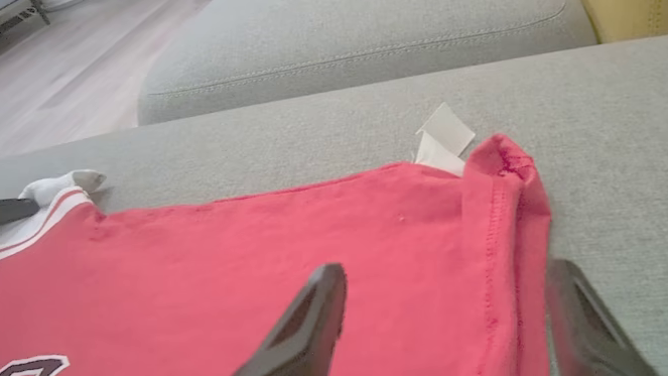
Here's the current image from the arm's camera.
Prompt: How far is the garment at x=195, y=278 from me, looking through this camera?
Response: 24.4 centimeters.

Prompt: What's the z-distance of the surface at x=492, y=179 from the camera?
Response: 20.4 centimeters.

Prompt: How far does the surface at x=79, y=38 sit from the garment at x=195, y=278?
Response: 265.1 centimeters.

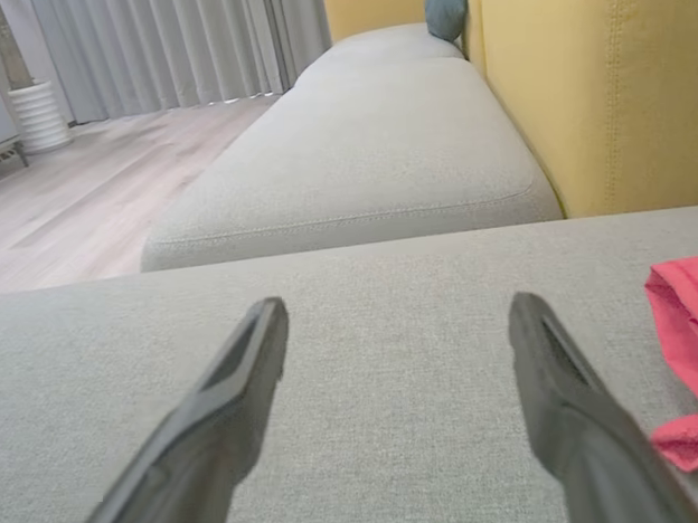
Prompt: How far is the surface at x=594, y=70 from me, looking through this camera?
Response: 55.1 centimeters.

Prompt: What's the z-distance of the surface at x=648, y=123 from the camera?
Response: 53.5 centimeters.

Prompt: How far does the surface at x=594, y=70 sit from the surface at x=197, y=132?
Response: 279.2 centimeters.

